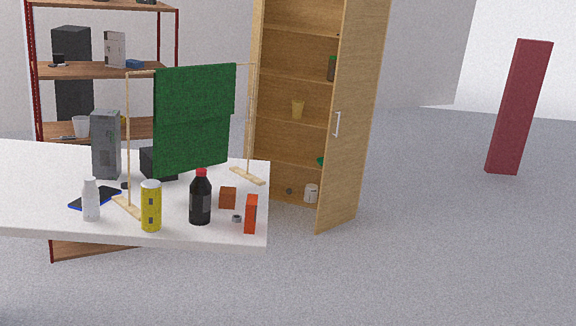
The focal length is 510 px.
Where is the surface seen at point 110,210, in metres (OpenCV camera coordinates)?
(-0.494, 0.133, 1.419)

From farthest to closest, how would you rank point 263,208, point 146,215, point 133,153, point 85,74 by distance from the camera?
point 85,74 > point 133,153 > point 263,208 > point 146,215

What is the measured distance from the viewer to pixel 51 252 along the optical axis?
8.044 ft

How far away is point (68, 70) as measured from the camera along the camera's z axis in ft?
7.524

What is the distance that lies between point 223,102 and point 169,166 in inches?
9.84

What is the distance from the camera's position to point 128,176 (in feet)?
4.584

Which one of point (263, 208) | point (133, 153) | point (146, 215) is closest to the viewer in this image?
point (146, 215)

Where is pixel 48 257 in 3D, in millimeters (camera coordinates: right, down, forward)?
(-1182, 468, 2515)

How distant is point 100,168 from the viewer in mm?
1582

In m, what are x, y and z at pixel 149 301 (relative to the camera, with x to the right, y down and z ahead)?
(-0.621, 0.621, 2.277)

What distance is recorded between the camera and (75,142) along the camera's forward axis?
7.620 ft

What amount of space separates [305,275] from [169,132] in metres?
1.376

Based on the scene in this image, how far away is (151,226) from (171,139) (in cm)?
27.8

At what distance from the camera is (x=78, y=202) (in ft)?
4.695

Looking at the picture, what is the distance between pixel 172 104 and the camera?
1413 mm

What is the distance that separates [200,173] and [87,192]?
11.52 inches

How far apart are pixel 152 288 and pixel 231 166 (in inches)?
35.87

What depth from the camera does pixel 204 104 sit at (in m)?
1.490

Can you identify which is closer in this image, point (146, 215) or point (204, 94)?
point (146, 215)

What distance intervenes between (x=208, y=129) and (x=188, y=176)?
0.704ft

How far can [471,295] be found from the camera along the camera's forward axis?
2.569 m

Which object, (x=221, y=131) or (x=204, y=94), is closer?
(x=204, y=94)

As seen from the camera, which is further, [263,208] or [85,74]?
[85,74]
